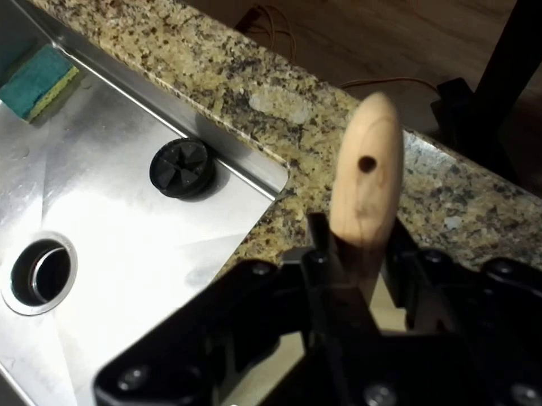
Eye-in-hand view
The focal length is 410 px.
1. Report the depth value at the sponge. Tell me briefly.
Looks like 24.5 inches.
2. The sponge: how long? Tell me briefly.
4.3 inches.
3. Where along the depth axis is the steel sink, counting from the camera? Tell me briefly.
Roughly 21.9 inches.
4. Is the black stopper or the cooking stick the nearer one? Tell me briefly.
The cooking stick.
